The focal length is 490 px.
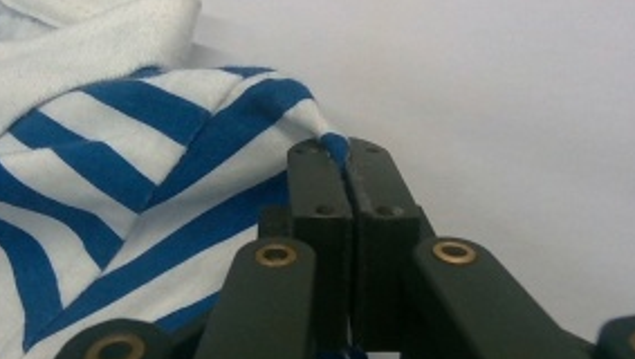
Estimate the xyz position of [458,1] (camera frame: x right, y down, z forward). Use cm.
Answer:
(5.3, -6.7, 18.5)

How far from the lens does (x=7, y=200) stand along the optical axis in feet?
0.380

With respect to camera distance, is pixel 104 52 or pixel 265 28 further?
pixel 265 28

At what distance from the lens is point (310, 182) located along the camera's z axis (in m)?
0.090

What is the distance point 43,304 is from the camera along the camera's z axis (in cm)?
10.6

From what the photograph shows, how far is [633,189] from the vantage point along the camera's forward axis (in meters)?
0.142

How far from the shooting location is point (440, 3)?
184mm

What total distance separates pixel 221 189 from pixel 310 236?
4.4 cm

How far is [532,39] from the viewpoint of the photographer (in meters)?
0.175

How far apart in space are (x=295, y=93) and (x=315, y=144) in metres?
0.015

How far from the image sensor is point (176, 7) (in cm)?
14.1

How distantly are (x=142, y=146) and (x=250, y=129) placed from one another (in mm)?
27

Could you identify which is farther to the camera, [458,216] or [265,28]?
[265,28]

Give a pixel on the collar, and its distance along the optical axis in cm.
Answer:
(37, 45), 13.9 cm

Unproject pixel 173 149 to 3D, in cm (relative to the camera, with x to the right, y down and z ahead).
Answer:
(-3.5, -0.7, 11.8)

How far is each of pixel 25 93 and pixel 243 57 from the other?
0.070 m

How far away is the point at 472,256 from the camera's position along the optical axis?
0.241 feet

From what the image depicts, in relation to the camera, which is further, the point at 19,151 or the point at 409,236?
the point at 19,151
